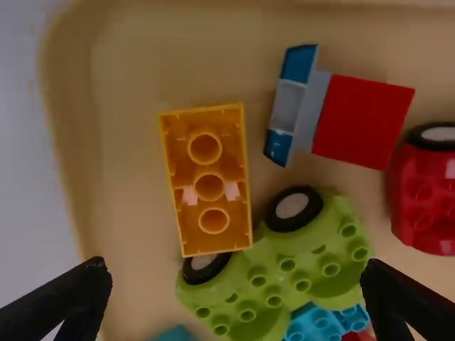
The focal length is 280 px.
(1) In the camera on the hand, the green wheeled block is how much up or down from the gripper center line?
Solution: down 0.038 m
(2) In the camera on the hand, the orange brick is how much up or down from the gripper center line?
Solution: up 0.024 m
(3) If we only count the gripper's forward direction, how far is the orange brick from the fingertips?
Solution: 0.036 m
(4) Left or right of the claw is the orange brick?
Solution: left
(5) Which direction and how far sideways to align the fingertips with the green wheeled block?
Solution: right 0.022 m
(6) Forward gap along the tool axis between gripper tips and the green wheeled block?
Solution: 0.032 m
